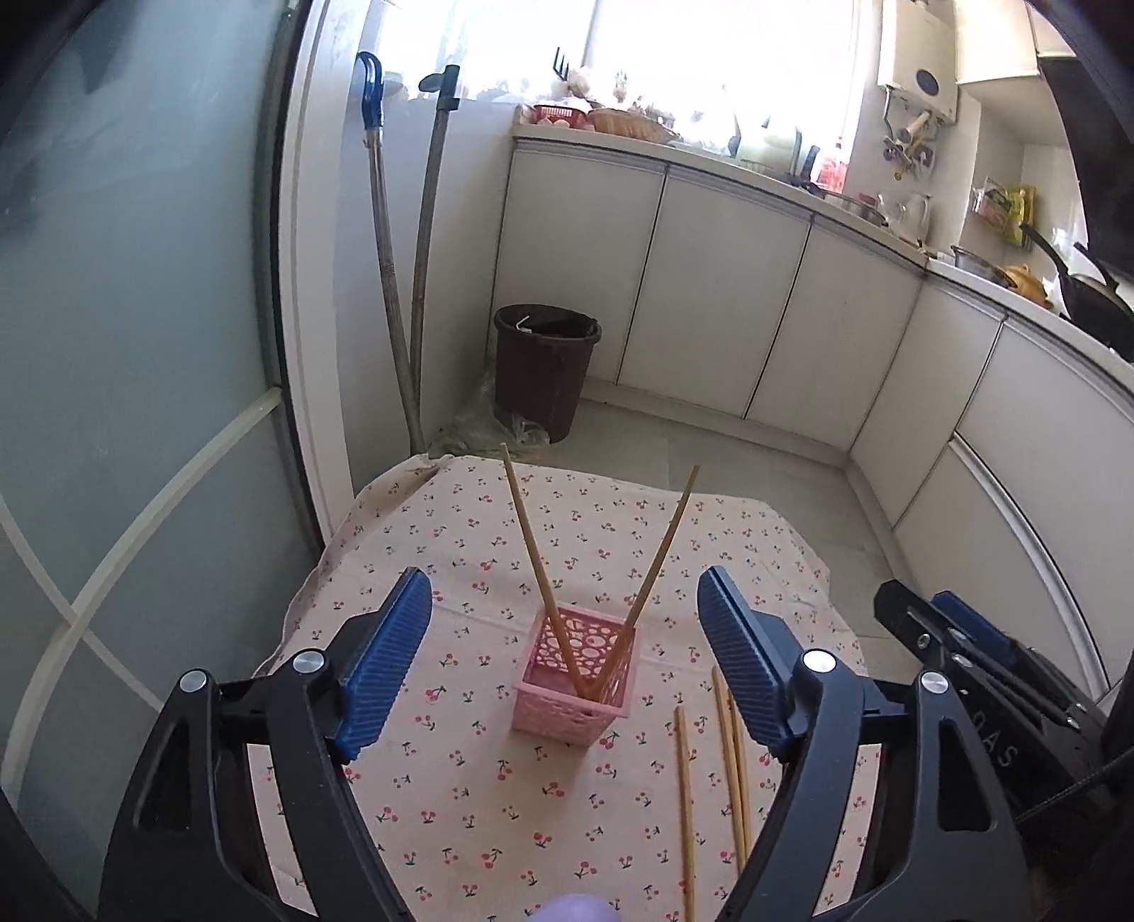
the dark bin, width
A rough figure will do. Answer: about 0.22 metres
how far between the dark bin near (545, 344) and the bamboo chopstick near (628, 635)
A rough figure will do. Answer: about 0.75 metres
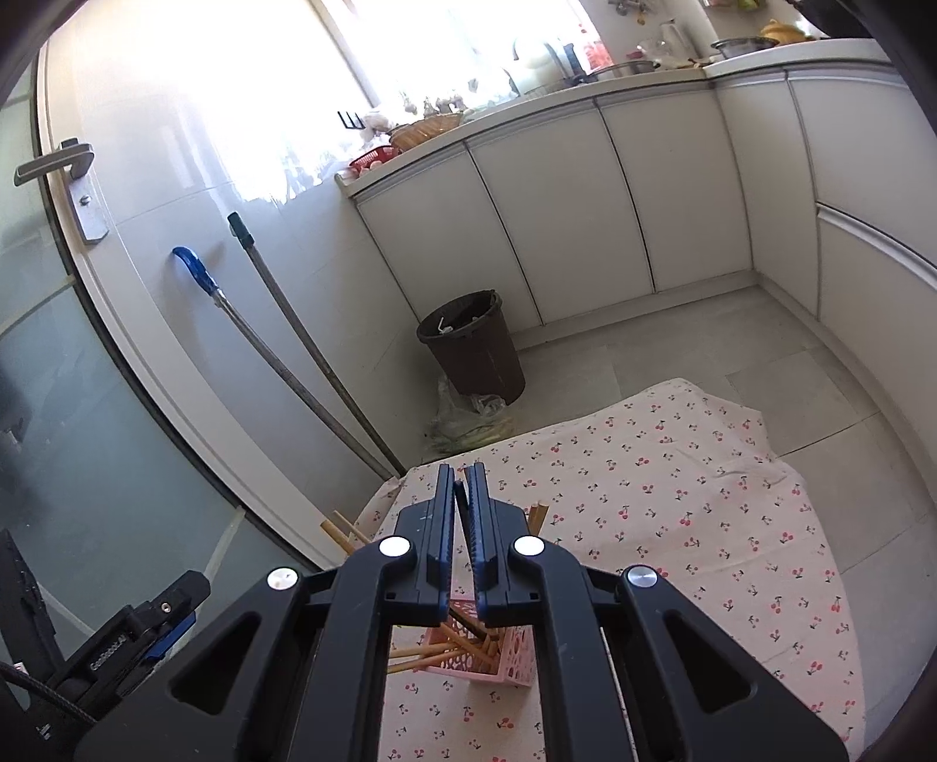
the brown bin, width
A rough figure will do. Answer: about 0.21 metres
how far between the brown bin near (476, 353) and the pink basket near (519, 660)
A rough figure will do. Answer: about 0.79 metres
